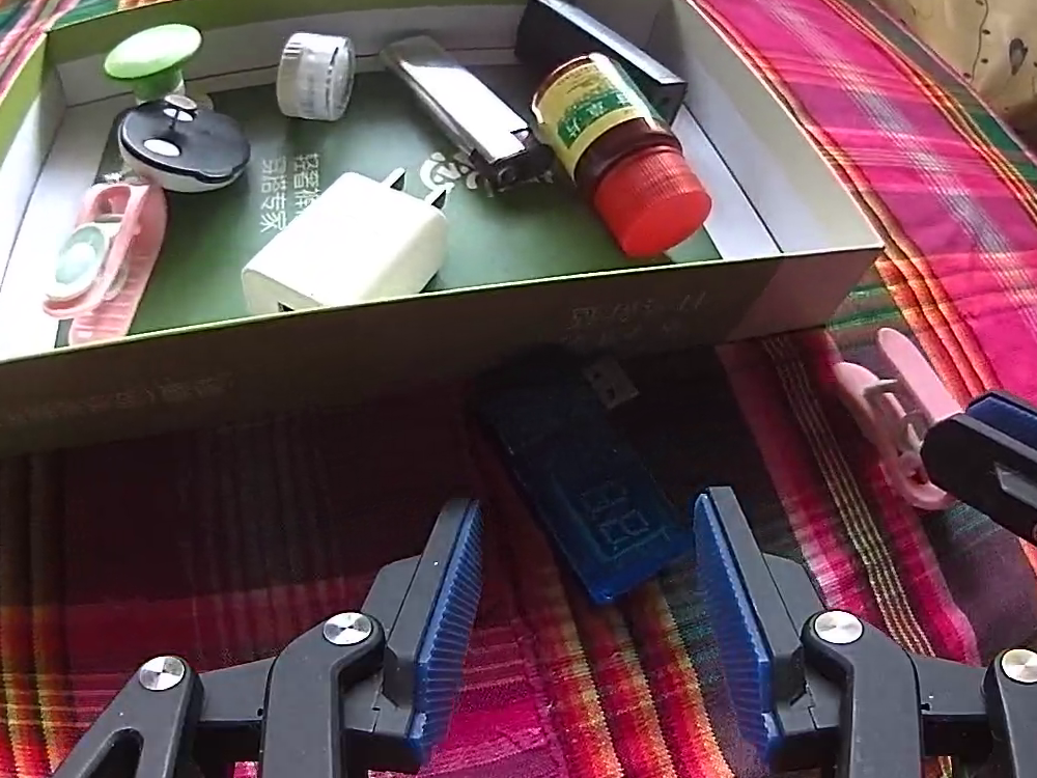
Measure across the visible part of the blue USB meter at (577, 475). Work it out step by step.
Real span ~ 2.4 cm
Endpoints: (531, 507), (628, 442)
Apparent span = sqrt((628 - 531)**2 + (507 - 442)**2) = 117 px
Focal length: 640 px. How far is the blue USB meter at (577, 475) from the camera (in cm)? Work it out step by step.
Distance = focal length * real span / apparent span = 640 * 2.4 / 117 = 13.1 cm
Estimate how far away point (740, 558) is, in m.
0.095
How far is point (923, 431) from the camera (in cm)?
14.1
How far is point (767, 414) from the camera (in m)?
0.160
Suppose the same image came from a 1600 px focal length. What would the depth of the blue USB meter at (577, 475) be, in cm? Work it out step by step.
Distance = focal length * real span / apparent span = 1600 * 2.4 / 117 = 32.8 cm
